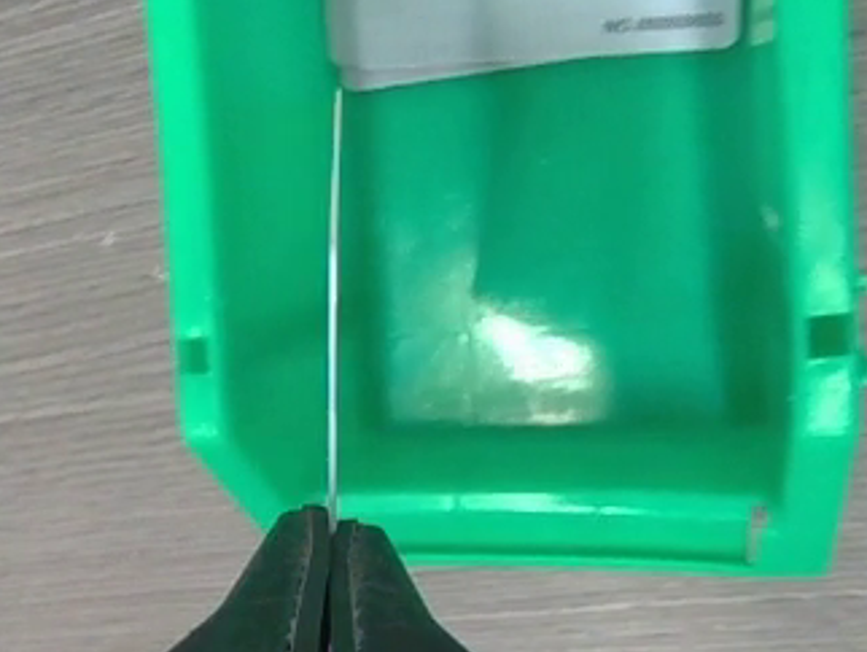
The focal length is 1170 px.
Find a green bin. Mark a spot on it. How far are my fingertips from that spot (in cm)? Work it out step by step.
Where the fingertips would meet: pixel (324, 540), depth: about 14.9 cm
Green bin: pixel (591, 230), depth: about 27.1 cm
Ahead = object depth - fingertip depth = 27.1 - 14.9 = 12.2 cm
Right of the fingertips: about 5.9 cm
Down from the fingertips: about -5.8 cm
Total distance = sqrt(ahead^2 + right^2 + down^2) = sqrt(12.2^2 + 5.9^2 + (-5.8)^2) = 14.7 cm
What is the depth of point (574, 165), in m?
0.27
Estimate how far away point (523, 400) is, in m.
0.28
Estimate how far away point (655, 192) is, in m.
0.27
